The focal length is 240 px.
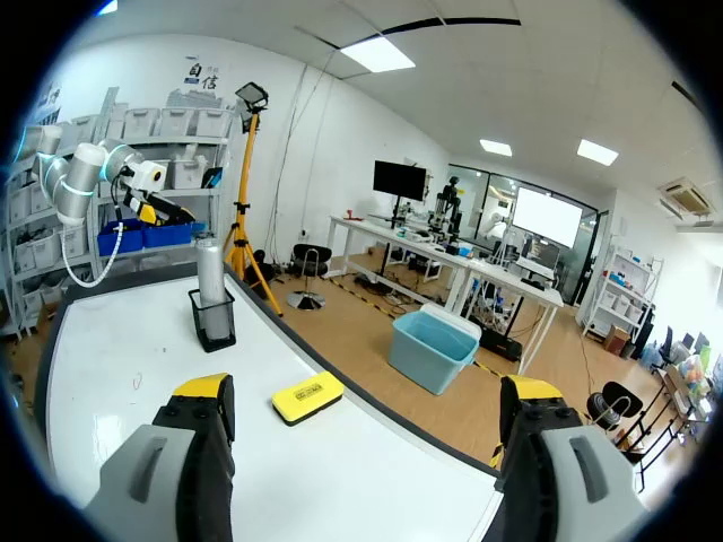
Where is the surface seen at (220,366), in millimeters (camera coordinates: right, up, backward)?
(-257, -158, -339)

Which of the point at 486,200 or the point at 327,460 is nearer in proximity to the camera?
the point at 327,460

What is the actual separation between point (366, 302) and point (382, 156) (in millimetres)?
2571

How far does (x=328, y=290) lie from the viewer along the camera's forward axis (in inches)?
99.60

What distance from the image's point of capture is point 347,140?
2.982 m

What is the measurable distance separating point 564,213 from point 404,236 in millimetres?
1460

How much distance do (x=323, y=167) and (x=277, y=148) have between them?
2.431 ft

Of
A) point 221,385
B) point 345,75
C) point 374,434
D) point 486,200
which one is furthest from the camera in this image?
point 486,200

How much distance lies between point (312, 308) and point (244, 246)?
0.822 metres

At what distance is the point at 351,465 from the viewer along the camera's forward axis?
23.4 centimetres

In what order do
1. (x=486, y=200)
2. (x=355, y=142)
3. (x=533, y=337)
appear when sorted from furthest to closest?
(x=486, y=200)
(x=355, y=142)
(x=533, y=337)

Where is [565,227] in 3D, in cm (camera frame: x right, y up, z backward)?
(162.2, 39.9, -142.1)

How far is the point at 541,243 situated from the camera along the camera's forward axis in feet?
5.402

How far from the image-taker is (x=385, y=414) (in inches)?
13.17

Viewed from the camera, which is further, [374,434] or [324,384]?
[324,384]

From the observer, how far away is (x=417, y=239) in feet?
6.682

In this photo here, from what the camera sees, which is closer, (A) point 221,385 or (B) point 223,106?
(A) point 221,385

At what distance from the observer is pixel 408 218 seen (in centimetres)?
334.9

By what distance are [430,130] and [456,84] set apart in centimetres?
211.0

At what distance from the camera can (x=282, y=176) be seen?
2.518 m

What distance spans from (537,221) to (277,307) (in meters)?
2.318

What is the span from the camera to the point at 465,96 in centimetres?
218.7

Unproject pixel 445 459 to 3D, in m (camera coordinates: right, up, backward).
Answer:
(0.112, -0.262, -0.254)
